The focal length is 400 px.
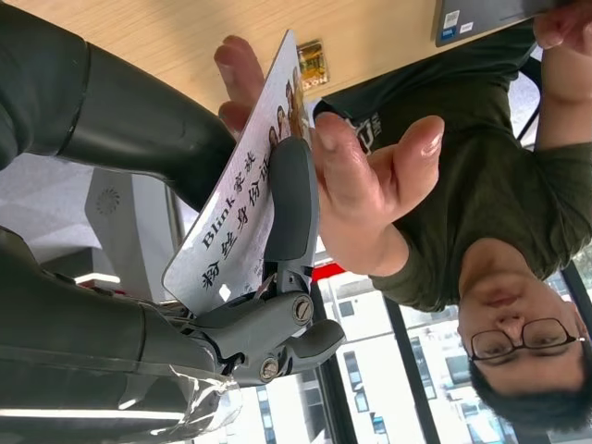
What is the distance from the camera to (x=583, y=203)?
73.3 cm

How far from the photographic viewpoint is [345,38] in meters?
0.498

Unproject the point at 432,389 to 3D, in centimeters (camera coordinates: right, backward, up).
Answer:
(109.5, -325.5, -135.5)

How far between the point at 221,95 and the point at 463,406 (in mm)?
3410

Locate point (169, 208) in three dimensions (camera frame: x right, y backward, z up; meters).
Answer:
(-0.481, -1.486, 0.051)

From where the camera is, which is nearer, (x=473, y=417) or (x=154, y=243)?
(x=154, y=243)

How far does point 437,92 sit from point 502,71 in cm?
15.1

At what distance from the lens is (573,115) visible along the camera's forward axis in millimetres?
727

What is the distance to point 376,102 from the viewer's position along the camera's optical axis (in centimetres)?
91.3

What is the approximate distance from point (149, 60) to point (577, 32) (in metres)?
0.495

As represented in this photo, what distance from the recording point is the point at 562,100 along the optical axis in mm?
730

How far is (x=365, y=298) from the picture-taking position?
11.586ft

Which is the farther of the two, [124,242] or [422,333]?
[422,333]

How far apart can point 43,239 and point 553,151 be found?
2.945 metres

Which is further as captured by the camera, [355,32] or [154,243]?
[154,243]

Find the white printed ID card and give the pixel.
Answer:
(245, 207)

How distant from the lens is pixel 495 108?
0.848m

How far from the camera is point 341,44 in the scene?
50.9cm
